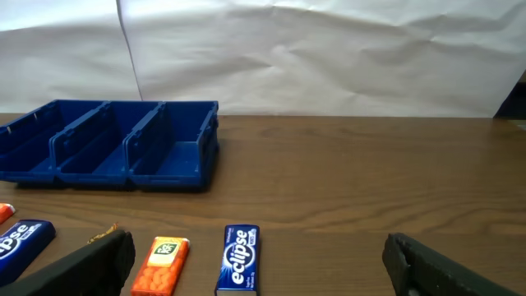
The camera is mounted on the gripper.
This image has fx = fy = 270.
- the tray at pixel (115, 152) left/right of gripper: Left.
- TCP advance needed to reach the tray at pixel (115, 152): 0.33 m.
